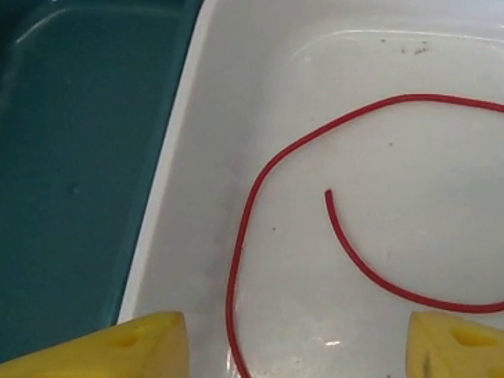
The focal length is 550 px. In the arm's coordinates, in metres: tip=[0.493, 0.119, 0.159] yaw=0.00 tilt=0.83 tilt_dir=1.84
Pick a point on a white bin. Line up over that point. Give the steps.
White bin: pixel (432, 72)
Going straight down, the gripper lands at: (393, 330)
Gap right in the picture: about 0.026 m
Gap up in the picture: about 0.112 m
Picture right, in the arm's axes = (cos(yaw), sin(yaw)) = (cos(0.00), sin(0.00)) = (1.000, 0.000)
Picture up, in the arm's axes = (-sin(yaw), cos(yaw)) = (0.000, 1.000)
Move = gap right * picture right + gap up * picture up = 0.026 * (1.000, 0.000) + 0.112 * (0.000, 1.000) = (0.026, 0.112) m
Target = tip + move = (0.493, 0.119) + (0.026, 0.112) = (0.519, 0.231) m
Distance to move = sqrt(0.026^2 + 0.112^2) = 0.115 m
Lined up before moving (within 0.02 m)? 0.115 >= 0.02, so no
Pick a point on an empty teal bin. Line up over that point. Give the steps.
Empty teal bin: pixel (17, 141)
Going straight down, the gripper lands at: (393, 330)
Gap right in the picture: about -0.200 m
Gap up in the picture: about 0.099 m
Picture right, in the arm's axes = (cos(yaw), sin(yaw)) = (cos(0.00), sin(0.00)) = (1.000, 0.000)
Picture up, in the arm's axes = (-sin(yaw), cos(yaw)) = (0.000, 1.000)
Move = gap right * picture right + gap up * picture up = -0.200 * (1.000, 0.000) + 0.099 * (0.000, 1.000) = (-0.200, 0.099) m
Target = tip + move = (0.493, 0.119) + (-0.200, 0.099) = (0.293, 0.218) m
Distance to move = sqrt((-0.200)^2 + 0.099^2) = 0.223 m
Lined up before moving (within 0.02 m)? 0.223 >= 0.02, so no
